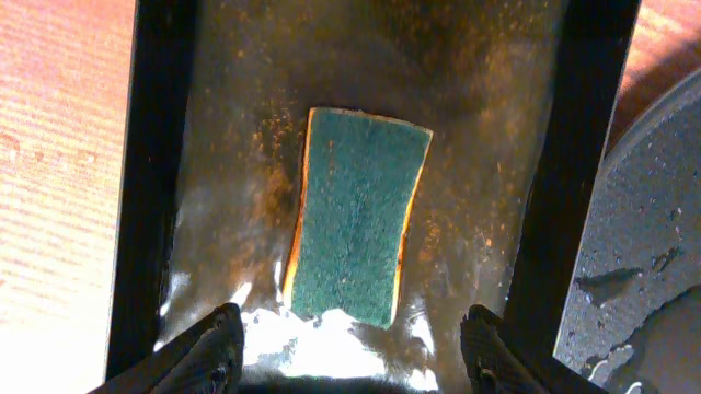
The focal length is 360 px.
What distance lies between the sponge and the tips of the gripper, in metres? -> 0.060
